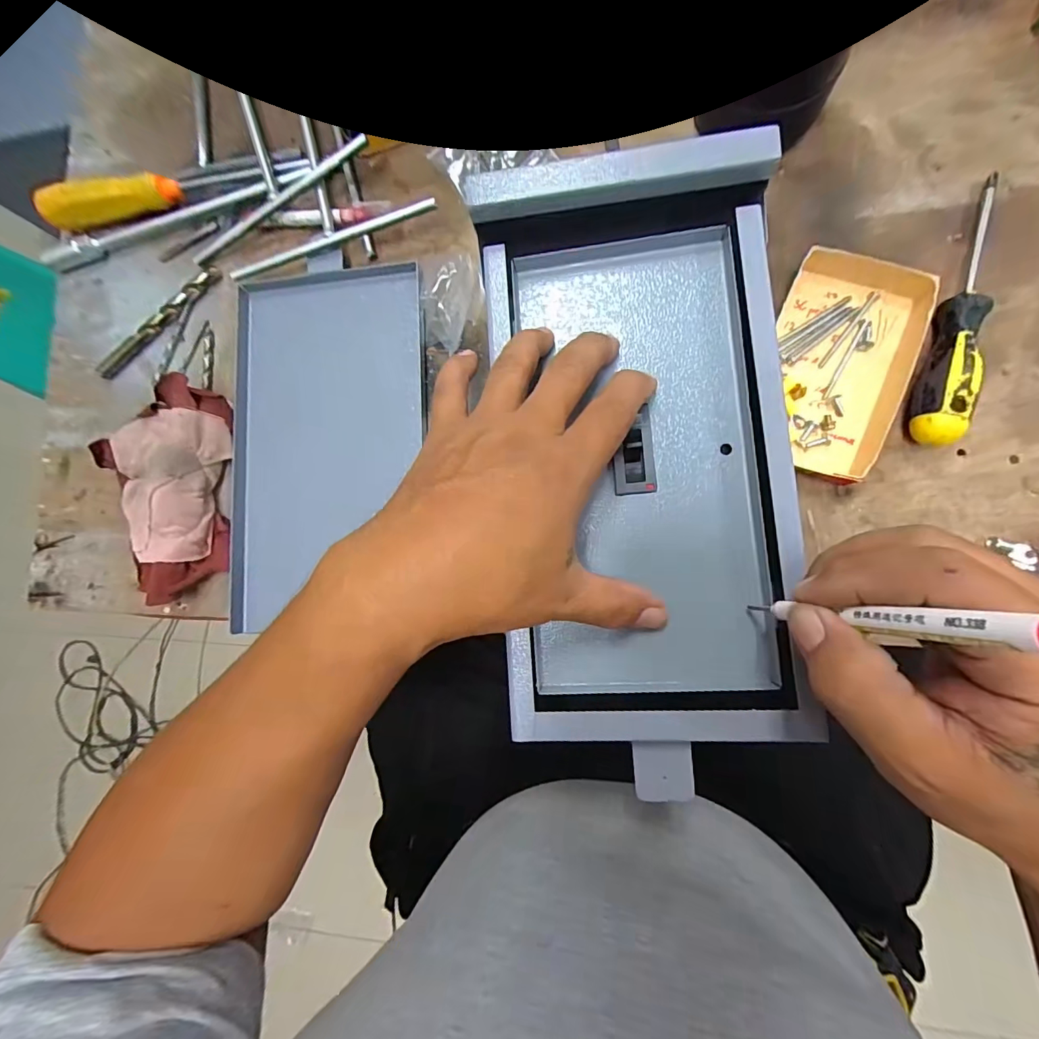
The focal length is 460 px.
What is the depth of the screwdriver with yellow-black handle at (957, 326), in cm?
30.4
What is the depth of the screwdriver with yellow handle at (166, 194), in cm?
39.6
